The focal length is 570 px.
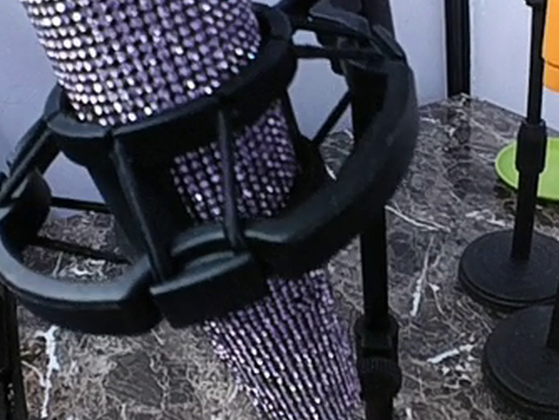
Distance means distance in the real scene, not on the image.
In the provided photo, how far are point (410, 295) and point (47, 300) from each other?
43.0 cm

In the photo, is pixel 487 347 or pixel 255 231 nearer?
pixel 255 231

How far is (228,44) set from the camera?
0.299ft

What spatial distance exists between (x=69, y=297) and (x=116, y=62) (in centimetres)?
3.8

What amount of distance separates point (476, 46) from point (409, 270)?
20.32 inches

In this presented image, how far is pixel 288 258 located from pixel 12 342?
0.488 m

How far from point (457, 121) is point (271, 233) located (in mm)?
760

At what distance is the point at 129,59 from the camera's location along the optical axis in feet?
0.284

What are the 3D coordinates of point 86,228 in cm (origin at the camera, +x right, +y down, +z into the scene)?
(-22.8, 2.4, 65.2)

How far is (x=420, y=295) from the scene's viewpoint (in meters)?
0.483

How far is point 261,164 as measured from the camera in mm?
102

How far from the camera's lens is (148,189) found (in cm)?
9.1

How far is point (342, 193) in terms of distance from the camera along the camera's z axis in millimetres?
87

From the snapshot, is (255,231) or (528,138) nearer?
(255,231)

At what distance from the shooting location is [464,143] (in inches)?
28.60

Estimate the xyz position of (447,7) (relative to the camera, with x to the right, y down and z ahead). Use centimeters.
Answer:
(27.2, -32.6, 85.9)

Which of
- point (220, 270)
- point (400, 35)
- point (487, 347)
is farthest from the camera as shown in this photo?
point (400, 35)

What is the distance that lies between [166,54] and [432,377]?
37.3cm

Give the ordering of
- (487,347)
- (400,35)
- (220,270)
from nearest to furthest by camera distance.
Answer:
1. (220,270)
2. (487,347)
3. (400,35)

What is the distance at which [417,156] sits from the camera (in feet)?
2.323

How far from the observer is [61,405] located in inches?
16.44

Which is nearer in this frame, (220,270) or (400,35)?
(220,270)

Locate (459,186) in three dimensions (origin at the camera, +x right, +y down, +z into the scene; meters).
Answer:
(0.204, -0.025, 0.630)
